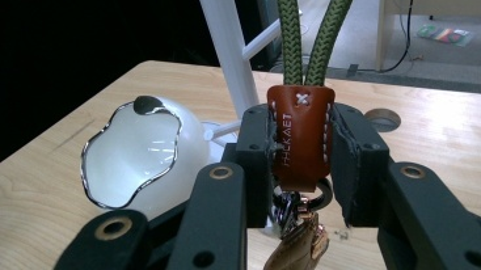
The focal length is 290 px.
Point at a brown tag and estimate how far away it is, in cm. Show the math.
Position in the image: (299, 102)
Endpoints: (300, 85), (300, 190)
Size in the image = 190 - 85 = 105 px
True size ≈ 3.6 cm
Distance = focal length × true size / size in the image = 290 × 3.6 / 105 = 9.9 cm
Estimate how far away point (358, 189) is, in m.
0.077
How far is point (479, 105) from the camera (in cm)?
37.5
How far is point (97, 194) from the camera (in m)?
0.288
